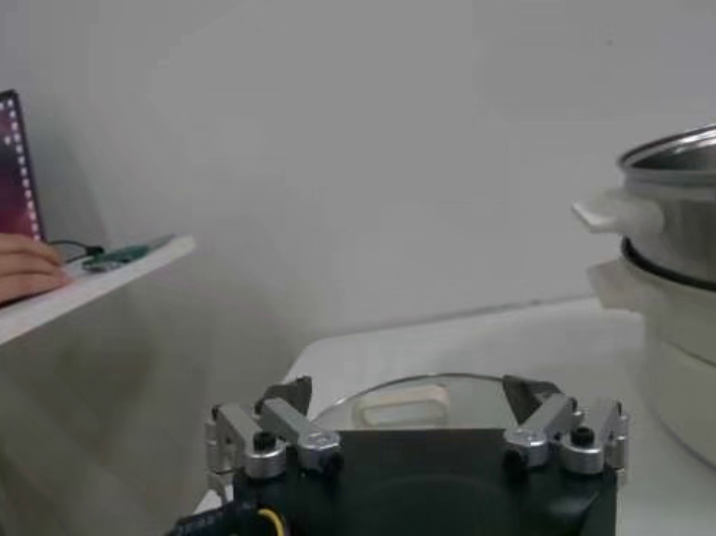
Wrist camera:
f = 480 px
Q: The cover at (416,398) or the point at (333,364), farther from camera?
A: From the camera's viewpoint, the farther of the cover at (416,398) and the point at (333,364) is the point at (333,364).
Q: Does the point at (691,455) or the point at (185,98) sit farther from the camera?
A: Of the point at (691,455) and the point at (185,98), the one sitting further away is the point at (185,98).
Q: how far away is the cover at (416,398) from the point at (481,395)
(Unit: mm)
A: The point at (481,395) and the cover at (416,398) sit about 120 mm from each other.
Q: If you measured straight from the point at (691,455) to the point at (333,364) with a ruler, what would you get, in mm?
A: The point at (691,455) and the point at (333,364) sit about 420 mm from each other.
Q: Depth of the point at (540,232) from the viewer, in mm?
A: The estimated depth of the point at (540,232) from the camera is 652 mm.
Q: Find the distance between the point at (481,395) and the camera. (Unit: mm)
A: From the viewpoint of this photo, the point at (481,395) is 494 mm away.
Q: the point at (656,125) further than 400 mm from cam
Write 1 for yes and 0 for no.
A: 1
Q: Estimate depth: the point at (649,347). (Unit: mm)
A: The range from the camera to the point at (649,347) is 371 mm.
